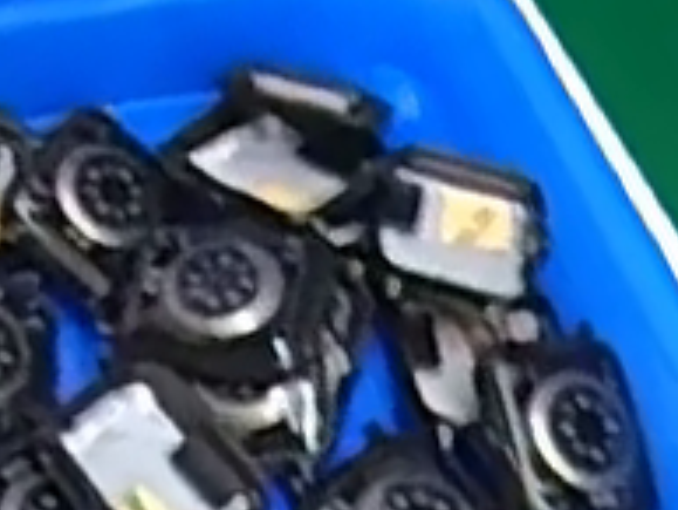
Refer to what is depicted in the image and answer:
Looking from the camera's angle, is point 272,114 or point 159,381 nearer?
point 159,381

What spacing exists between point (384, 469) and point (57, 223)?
8.7cm

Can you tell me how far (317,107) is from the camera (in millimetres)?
436

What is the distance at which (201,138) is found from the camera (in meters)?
0.447

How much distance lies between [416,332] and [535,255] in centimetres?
3.2

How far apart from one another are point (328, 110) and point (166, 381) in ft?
0.251

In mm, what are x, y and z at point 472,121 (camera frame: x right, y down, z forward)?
(32, -33, 489)

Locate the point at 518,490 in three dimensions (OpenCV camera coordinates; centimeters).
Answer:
(3.6, 4.8, 40.7)

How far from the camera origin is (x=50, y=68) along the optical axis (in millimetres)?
456

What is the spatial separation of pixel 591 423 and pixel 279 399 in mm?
64

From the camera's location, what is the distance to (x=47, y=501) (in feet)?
1.240

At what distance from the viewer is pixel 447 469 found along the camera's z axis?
409mm

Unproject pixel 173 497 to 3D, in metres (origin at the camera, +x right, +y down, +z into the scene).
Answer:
(-0.033, 0.048, 0.394)

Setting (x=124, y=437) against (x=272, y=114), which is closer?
(x=124, y=437)

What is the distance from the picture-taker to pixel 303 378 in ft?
1.331

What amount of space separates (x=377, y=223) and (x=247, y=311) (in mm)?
49

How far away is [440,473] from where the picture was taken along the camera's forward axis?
1.338 ft

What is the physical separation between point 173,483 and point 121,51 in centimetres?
11.6

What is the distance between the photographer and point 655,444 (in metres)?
0.426

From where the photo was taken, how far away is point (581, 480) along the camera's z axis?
40.8cm
